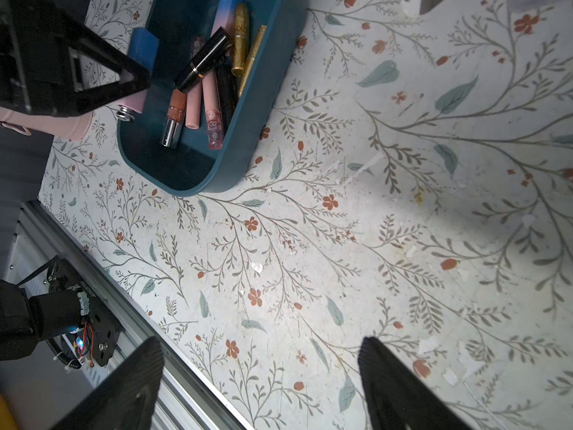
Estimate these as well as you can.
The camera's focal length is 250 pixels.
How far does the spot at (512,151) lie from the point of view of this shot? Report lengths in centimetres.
approximately 19.4 cm
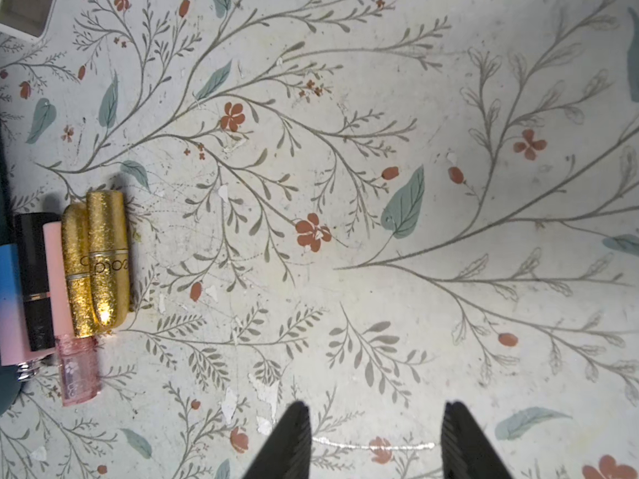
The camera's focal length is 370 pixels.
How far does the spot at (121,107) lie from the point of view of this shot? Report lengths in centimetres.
approximately 24.6 cm
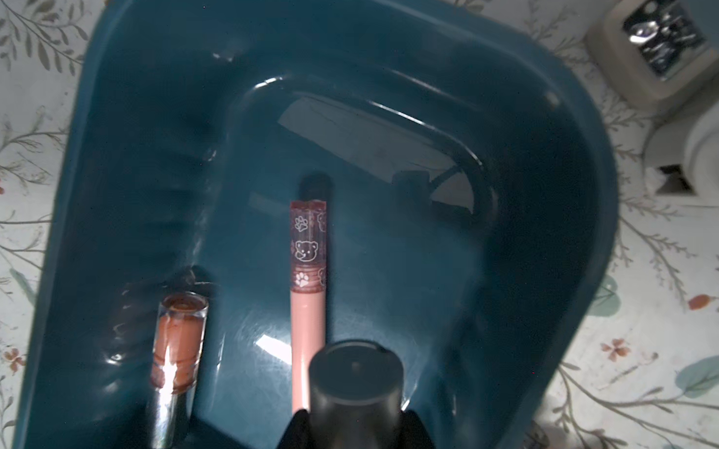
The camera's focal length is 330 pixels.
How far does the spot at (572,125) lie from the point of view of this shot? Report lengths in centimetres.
approximately 8.8 cm
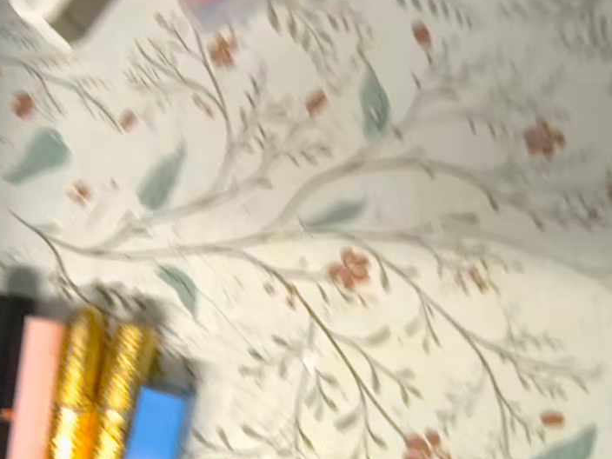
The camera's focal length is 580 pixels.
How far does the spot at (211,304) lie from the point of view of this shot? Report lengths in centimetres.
approximately 25.0 cm
